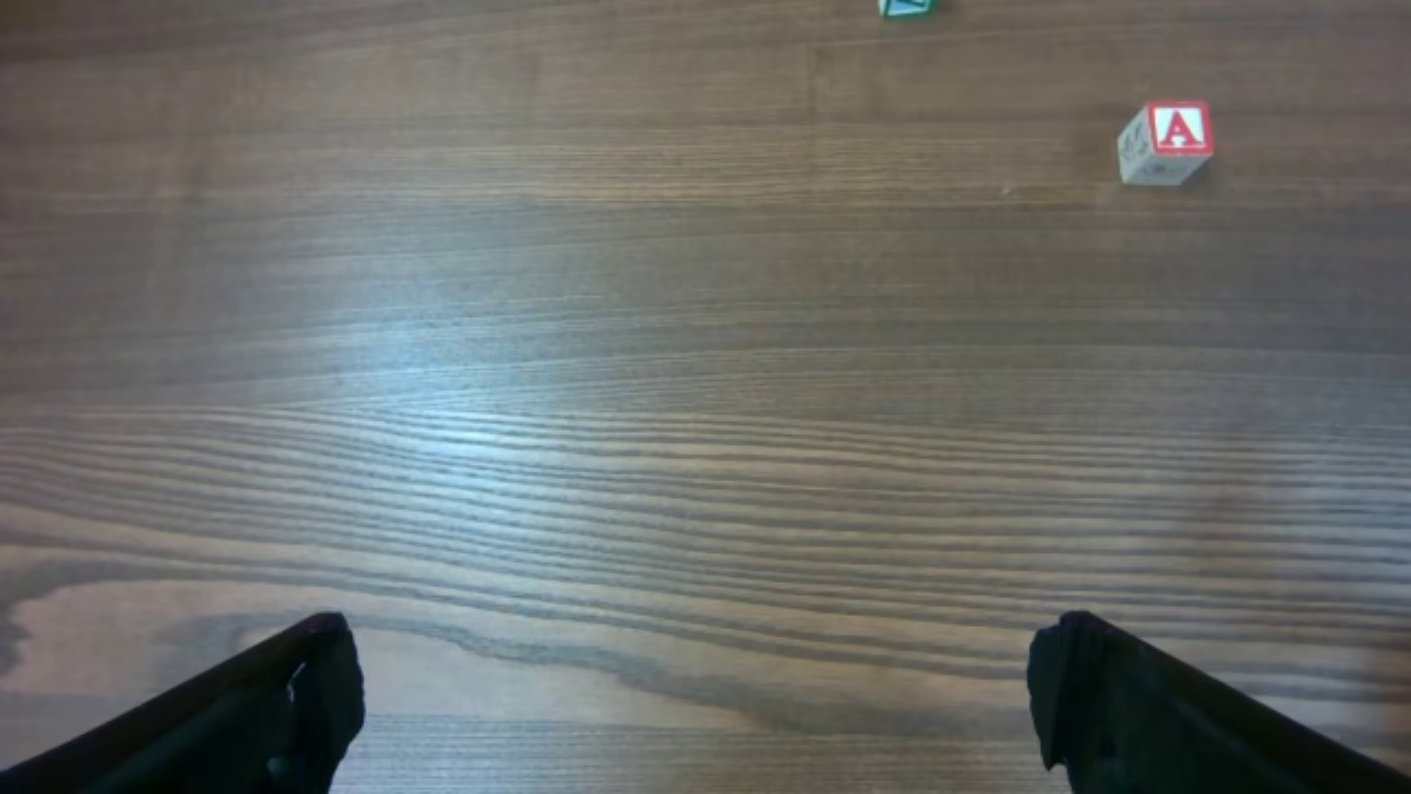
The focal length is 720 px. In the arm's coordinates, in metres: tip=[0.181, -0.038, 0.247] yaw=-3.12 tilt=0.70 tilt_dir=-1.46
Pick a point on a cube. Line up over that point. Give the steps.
Cube: pixel (1169, 135)
Where the gripper would land: (744, 597)
Gap right in the picture ≈ 0.210 m
Gap up in the picture ≈ 0.222 m
Picture right, in the arm's axes = (cos(yaw), sin(yaw)) = (cos(-3.12), sin(-3.12)) = (-1.000, -0.022)
Picture up, in the arm's axes = (-sin(yaw), cos(yaw)) = (0.022, -1.000)
Move = gap right × picture right + gap up × picture up = 0.210 × (-1.000, -0.022) + 0.222 × (0.022, -1.000) = (-0.205, -0.227) m
Goal = tip + move = (0.181, -0.038) + (-0.205, -0.227) = (-0.024, -0.265) m
Length of the move = √((-0.205)² + (-0.227)²) = 0.306 m
Already lined up (within 0.02 m)? 0.306 ≥ 0.02, so no
